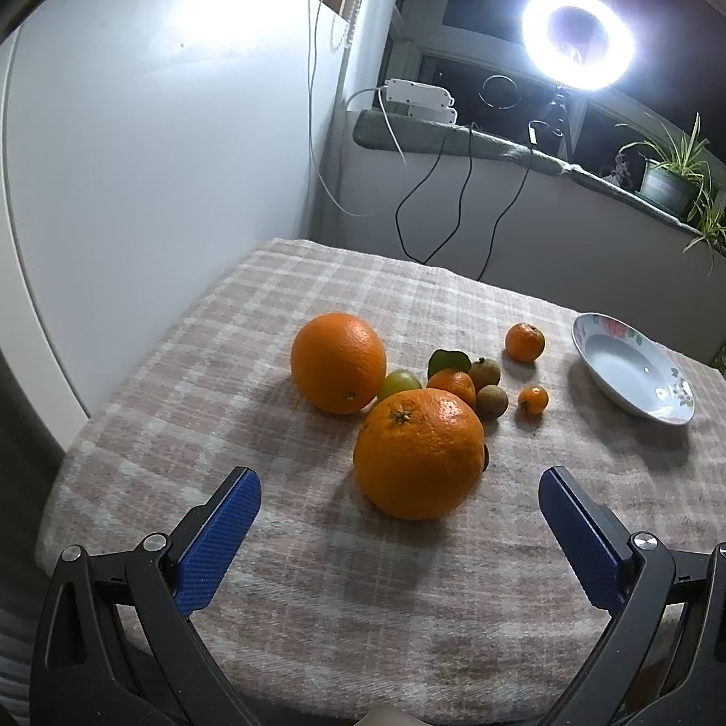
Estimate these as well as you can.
### First claim: the green fruit @ (392, 379) is closer to the camera than the big orange @ (420, 442). Second claim: the big orange @ (420, 442) is closer to the camera than the green fruit @ (392, 379). Which should be rejected, the first claim or the second claim?
The first claim.

### If you cut the picture in two and binned the half without the part of the plate @ (628, 366), which half, left or right, did you bin?
Left.

### Which vertical edge of the picture, left or right, is furthest from the plate @ (628, 366)?
Left.

